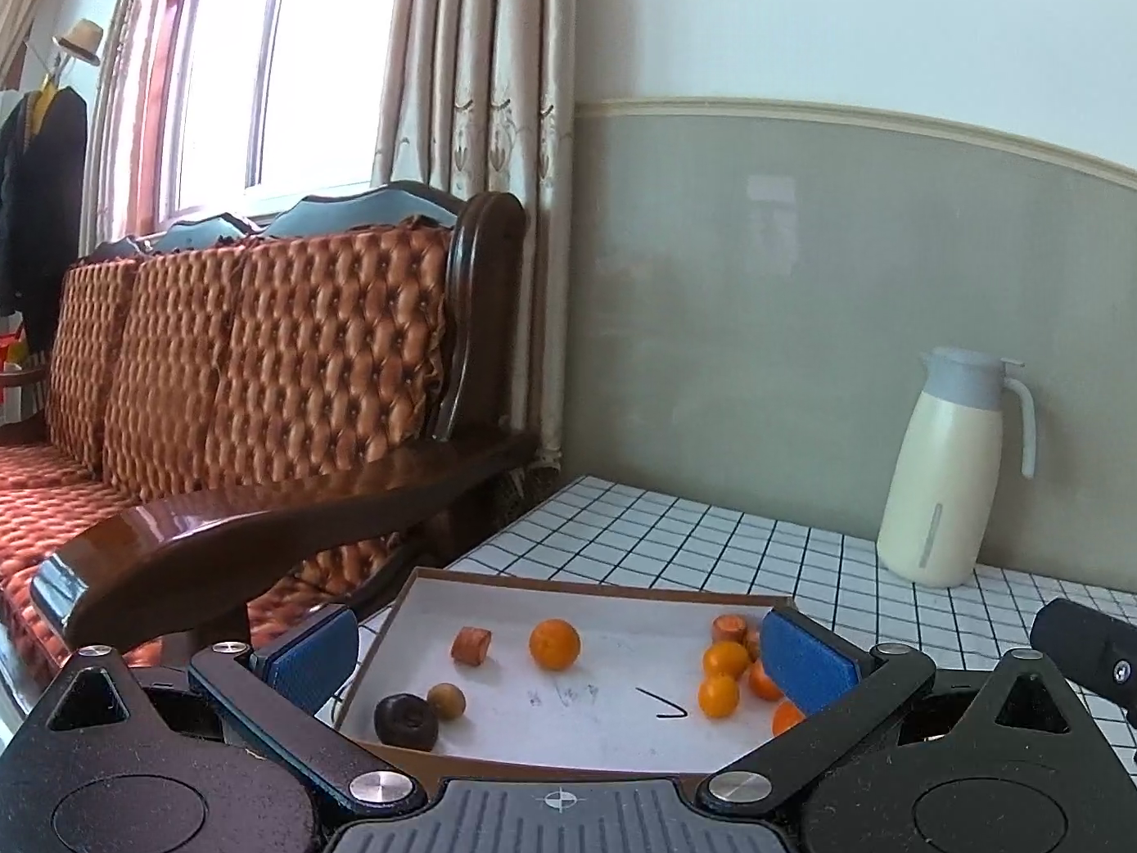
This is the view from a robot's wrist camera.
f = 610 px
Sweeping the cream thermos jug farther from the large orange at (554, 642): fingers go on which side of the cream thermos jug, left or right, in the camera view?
left
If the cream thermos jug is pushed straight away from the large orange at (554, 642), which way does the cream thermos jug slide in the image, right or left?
right
